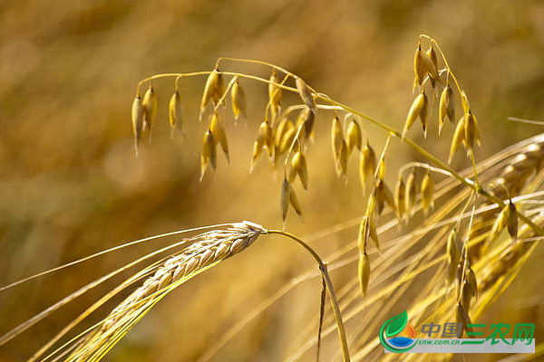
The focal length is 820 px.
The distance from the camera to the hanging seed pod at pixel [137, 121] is 31.4 cm.
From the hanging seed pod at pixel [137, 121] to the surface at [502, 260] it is 15.5 cm.
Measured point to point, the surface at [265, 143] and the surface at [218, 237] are 5.3 cm apart.
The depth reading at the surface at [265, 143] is 30.8 cm.
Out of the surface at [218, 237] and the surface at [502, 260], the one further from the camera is the surface at [502, 260].
